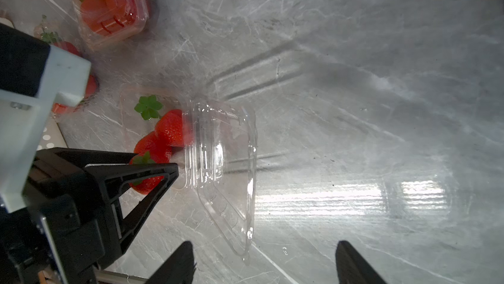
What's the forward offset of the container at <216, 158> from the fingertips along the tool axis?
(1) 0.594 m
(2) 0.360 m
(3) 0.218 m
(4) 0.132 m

4

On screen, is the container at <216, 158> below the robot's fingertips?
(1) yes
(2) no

2

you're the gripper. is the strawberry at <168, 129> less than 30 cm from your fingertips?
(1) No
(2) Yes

2

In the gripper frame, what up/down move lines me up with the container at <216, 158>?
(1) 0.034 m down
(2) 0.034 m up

1

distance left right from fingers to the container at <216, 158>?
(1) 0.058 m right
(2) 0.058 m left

2

